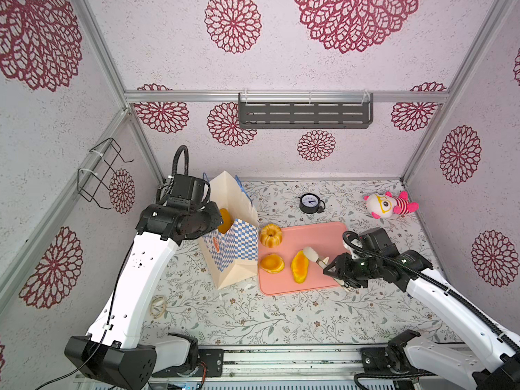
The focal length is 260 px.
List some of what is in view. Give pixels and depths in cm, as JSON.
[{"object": "round yellow tart bread", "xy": [272, 263], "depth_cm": 90.7}, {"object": "beige rubber band loop", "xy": [156, 296], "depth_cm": 85.6}, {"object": "black alarm clock", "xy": [310, 203], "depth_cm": 111.5}]
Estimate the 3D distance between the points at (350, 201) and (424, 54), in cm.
59.3
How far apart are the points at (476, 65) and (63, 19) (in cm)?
124.3
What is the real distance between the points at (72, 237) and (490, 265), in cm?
125.5
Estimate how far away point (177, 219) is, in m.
0.475
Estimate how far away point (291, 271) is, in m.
0.919
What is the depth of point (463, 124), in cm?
91.6
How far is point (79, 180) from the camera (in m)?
0.717
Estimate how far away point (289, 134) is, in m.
1.104
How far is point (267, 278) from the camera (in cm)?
91.3
